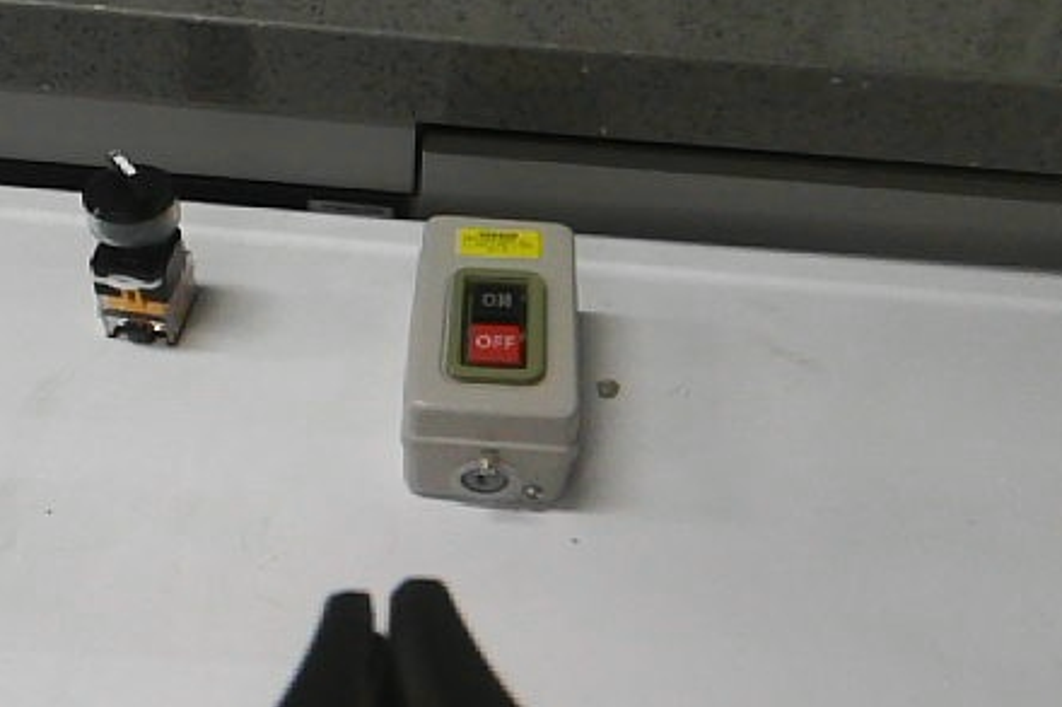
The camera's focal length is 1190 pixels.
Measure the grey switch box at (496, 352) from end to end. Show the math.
True size ~ 10.7 cm
Edge pixels: (486, 503), (505, 219)
Apparent size = sqrt((505 - 486)**2 + (503 - 219)**2) = 285 px
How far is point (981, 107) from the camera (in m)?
0.44
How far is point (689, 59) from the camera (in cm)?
44.6
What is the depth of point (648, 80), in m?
0.45
